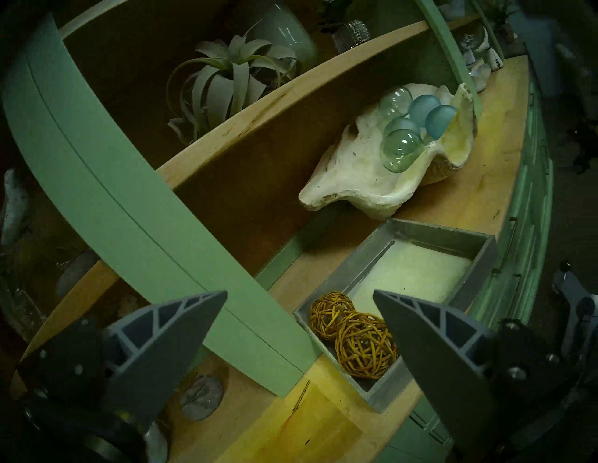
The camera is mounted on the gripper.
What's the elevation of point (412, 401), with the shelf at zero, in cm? 0.0
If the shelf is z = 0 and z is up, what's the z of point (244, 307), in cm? 16.3
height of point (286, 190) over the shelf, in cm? 16.3
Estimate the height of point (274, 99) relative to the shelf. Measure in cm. 34.6
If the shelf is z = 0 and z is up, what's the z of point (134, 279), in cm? 28.4
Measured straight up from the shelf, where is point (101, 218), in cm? 35.2
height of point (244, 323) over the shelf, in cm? 14.7
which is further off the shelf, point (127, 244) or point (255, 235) point (127, 244)
